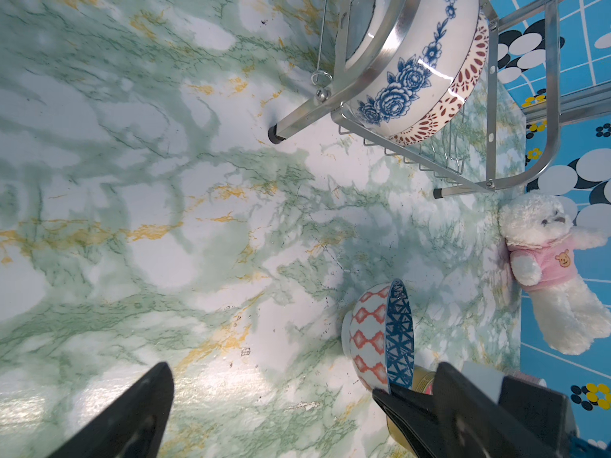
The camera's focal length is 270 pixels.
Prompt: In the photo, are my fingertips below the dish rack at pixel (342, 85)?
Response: Yep.

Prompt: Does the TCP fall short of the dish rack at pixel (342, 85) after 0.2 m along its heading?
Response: nope

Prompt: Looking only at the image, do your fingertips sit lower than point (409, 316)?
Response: Yep.

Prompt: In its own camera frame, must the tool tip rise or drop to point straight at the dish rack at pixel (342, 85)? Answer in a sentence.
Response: For the jaws to point directly at the dish rack at pixel (342, 85), the camera frame direction is up.

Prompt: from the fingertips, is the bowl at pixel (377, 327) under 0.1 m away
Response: nope

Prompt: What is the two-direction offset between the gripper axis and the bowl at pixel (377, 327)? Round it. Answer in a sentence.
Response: The in-plane displacement from the gripper axis to the bowl at pixel (377, 327) amounts to 0.07 m right and 0.10 m down.

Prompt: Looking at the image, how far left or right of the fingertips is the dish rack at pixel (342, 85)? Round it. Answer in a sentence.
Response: The lateral move that lines the hand up with the dish rack at pixel (342, 85) is 0.03 m right.

